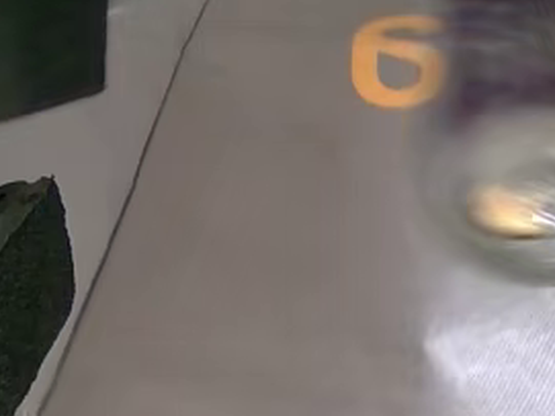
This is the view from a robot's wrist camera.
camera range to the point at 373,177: 26.3cm.
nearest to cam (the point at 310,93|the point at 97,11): The point at 97,11.
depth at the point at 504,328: 22.8cm.
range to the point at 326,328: 24.4cm.
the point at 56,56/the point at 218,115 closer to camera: The point at 56,56.
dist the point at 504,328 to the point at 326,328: 5.3cm.
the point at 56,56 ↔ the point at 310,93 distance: 20.1cm.
